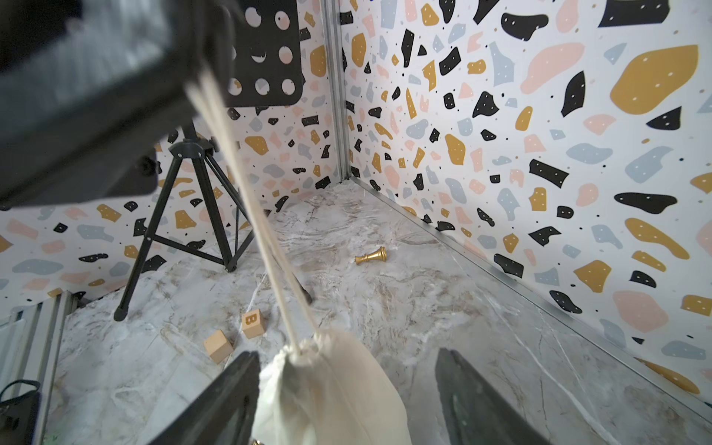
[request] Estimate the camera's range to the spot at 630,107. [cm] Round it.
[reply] Depth: 29 centimeters.
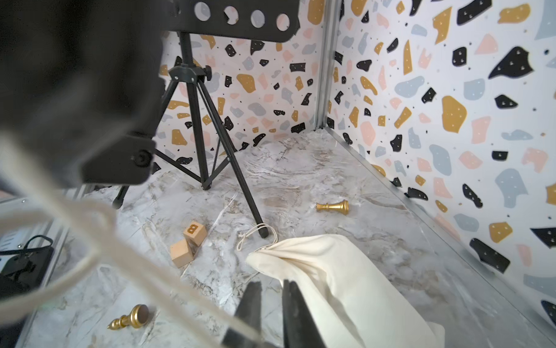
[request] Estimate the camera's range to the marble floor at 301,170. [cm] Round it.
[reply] Depth: 55 centimeters.
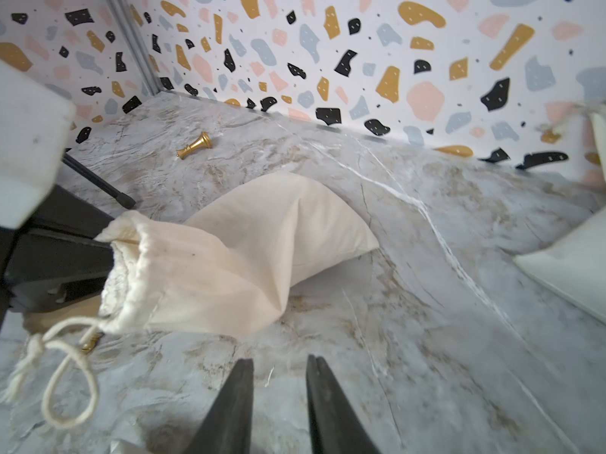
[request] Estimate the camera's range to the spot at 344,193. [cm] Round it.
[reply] Depth: 39 centimeters.
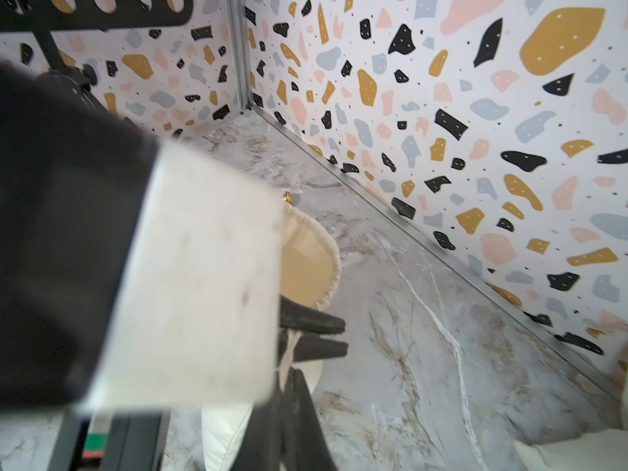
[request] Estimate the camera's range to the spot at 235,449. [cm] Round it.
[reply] Depth: 26 centimeters.
